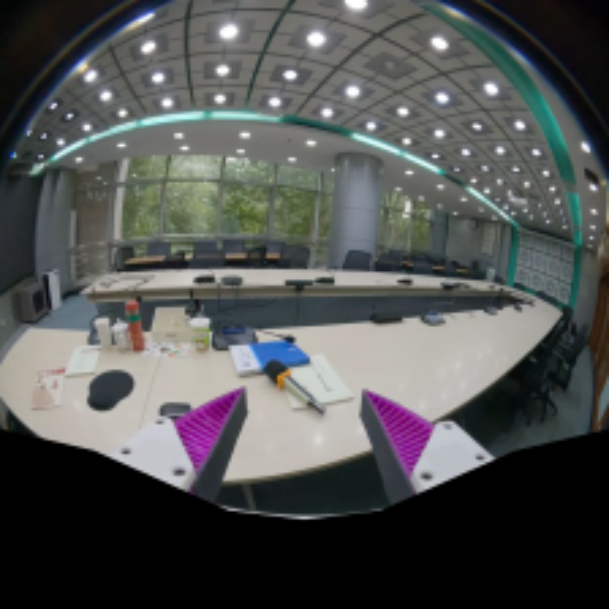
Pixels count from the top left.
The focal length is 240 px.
Depth estimate for the long curved table at pixel (x=409, y=368), please.
=> ~95 cm
Depth estimate for point (x=490, y=373), please.
=> ~87 cm
Depth estimate for point (x=137, y=395), please.
=> ~60 cm
Depth estimate for point (x=191, y=289), please.
=> ~194 cm
Depth estimate for point (x=172, y=178), please.
=> ~429 cm
Depth estimate for point (x=270, y=140), please.
=> ~357 cm
how much deeper in the frame is point (x=308, y=104) than point (x=365, y=439)
=> ~175 cm
How far are point (x=490, y=373) and the long curved table at pixel (x=409, y=368) from each other?
=> ~48 cm
